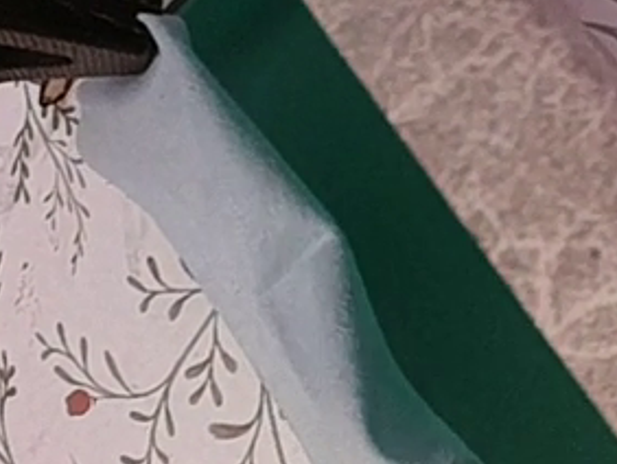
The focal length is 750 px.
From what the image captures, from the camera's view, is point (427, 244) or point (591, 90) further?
point (427, 244)

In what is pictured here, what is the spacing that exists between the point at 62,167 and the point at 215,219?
82 mm

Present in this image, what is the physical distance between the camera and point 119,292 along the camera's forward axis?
192 millimetres

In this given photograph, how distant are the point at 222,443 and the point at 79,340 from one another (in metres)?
0.053

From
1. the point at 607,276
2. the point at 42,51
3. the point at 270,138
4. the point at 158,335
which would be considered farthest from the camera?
the point at 158,335

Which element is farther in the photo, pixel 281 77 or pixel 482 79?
pixel 281 77

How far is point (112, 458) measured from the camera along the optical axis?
0.190 metres

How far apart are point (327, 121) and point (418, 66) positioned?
0.093 m

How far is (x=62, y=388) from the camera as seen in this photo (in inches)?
7.91

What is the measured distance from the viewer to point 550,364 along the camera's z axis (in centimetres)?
12.8

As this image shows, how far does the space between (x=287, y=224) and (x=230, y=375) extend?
0.055m

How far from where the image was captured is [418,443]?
0.365 feet

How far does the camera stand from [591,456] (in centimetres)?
12.3

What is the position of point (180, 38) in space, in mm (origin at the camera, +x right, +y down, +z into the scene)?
(-25, -36, 139)

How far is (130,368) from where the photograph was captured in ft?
0.617

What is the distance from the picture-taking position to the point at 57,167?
0.209 metres

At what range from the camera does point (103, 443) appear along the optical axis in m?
0.192

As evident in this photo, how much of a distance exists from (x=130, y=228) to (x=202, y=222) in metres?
0.046

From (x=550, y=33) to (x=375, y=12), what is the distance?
1.7 cm

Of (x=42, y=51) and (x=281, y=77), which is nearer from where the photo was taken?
(x=42, y=51)

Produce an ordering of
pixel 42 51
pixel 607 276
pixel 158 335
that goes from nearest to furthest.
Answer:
pixel 607 276, pixel 42 51, pixel 158 335

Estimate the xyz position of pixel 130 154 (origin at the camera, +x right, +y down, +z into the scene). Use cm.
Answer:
(-4.1, -1.7, 16.6)

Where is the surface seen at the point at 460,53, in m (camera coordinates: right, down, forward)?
(0.013, -0.015, 0.062)
